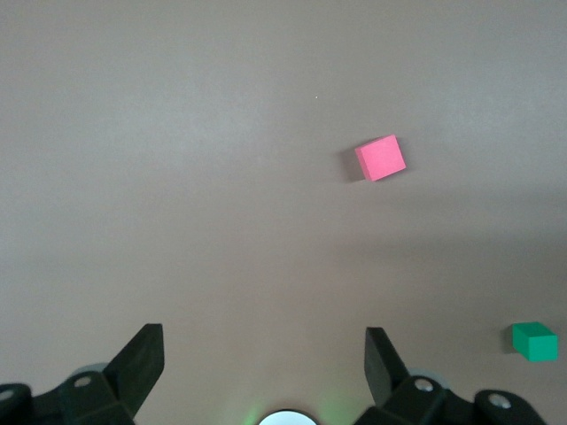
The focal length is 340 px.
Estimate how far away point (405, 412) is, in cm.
9.1
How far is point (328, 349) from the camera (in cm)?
69.5
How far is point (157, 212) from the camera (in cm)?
66.3
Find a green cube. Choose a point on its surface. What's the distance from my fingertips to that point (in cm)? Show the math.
Where the fingertips would meet: at (264, 346), depth ~ 16.4 cm
Green cube: at (534, 340), depth ~ 61.5 cm
Forward = object depth - fingertip depth = 61.5 - 16.4 = 45.1 cm
Right of the fingertips ~ 45.9 cm
Down from the fingertips ~ 16.2 cm
Total distance = sqrt(forward**2 + right**2 + down**2) = sqrt(45.1**2 + 45.9**2 + 16.2**2) = 66.4 cm
